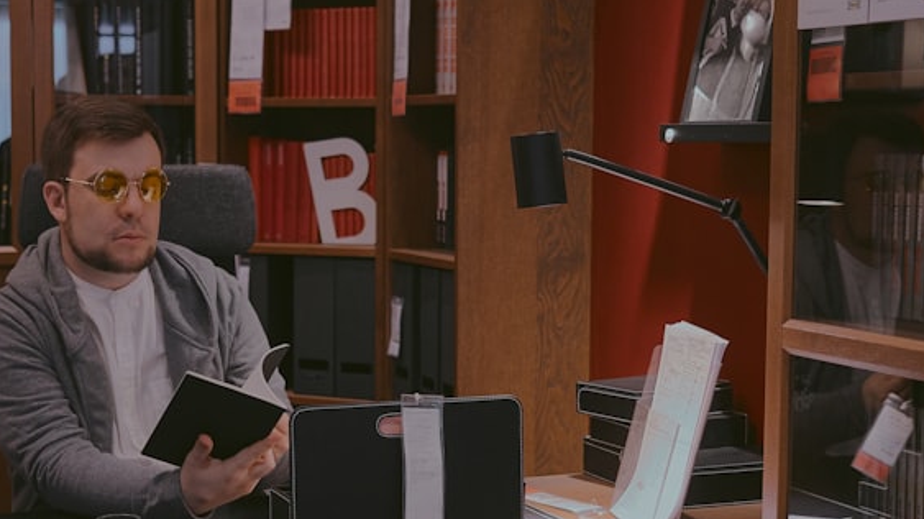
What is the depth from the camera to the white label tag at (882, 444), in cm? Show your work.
Edges: (908, 400), (865, 477)
Real size across the view: about 11.4 cm
Size in the image = sqrt((908 - 865)^2 + (477 - 400)^2) = 88 px
Focal length: about 1600 px
Depth = focal length * real size / size in the image = 1600 * 11.4 / 88 = 207.3 cm
